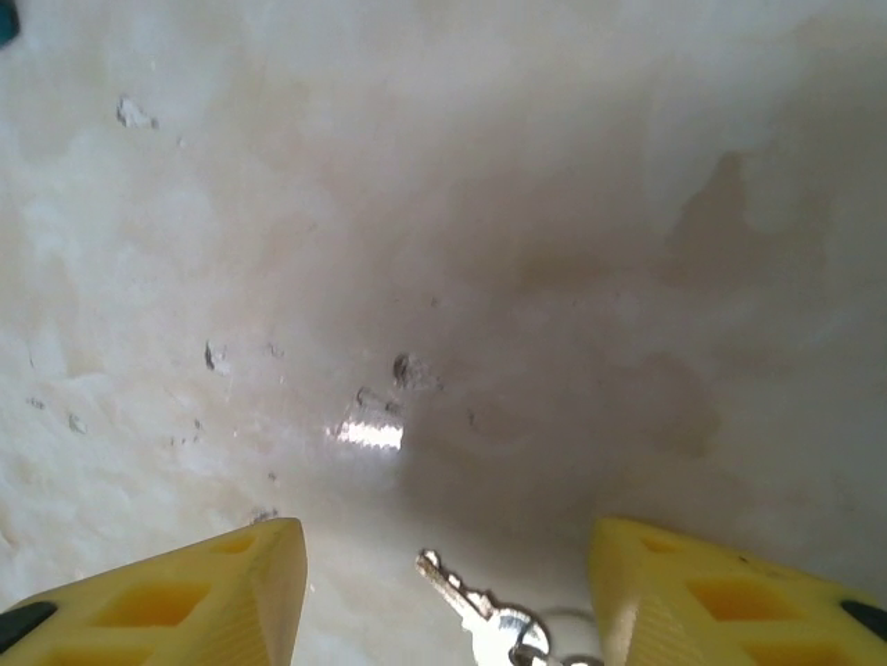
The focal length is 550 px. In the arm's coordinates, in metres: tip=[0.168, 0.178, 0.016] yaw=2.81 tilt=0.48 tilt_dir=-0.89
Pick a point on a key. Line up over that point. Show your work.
Key: at (471, 608)
Going straight down, the gripper lands at: (465, 520)
Offset right in the picture ~ 0.001 m
Offset up in the picture ~ -0.019 m
Picture right, in the arm's axes = (cos(yaw), sin(yaw)) = (cos(2.81), sin(2.81)) = (-0.946, 0.326)
Picture up, in the arm's axes = (-sin(yaw), cos(yaw)) = (-0.326, -0.946)
Move = offset right * picture right + offset up * picture up = 0.001 * (-0.946, 0.326) + (-0.019) * (-0.326, -0.946) = (0.005, 0.018) m
Goal = tip + move = (0.168, 0.178) + (0.005, 0.018) = (0.173, 0.196) m
Distance to move = sqrt(0.005**2 + 0.018**2) = 0.019 m
Lined up to begin with (within 0.02 m)? 0.019 < 0.02, so yes
